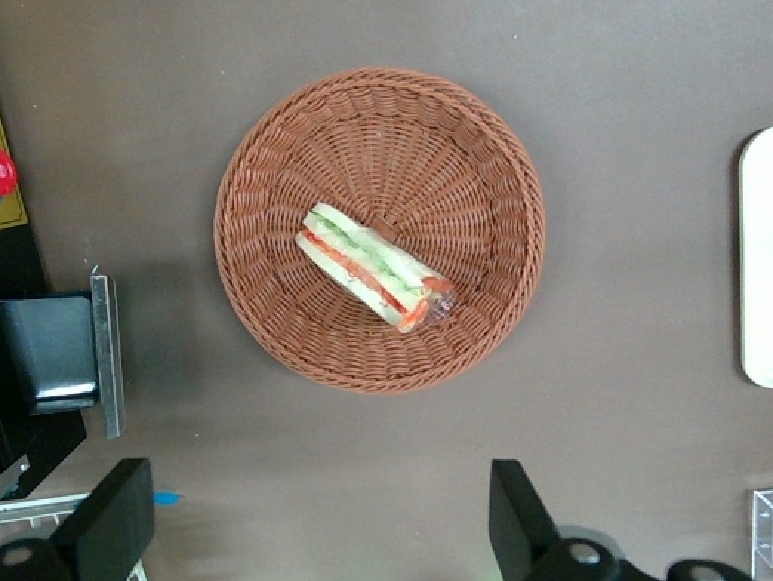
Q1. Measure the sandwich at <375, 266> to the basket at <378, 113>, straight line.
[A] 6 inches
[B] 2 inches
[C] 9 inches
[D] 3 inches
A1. A

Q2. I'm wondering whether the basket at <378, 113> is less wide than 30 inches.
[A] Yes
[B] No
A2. A

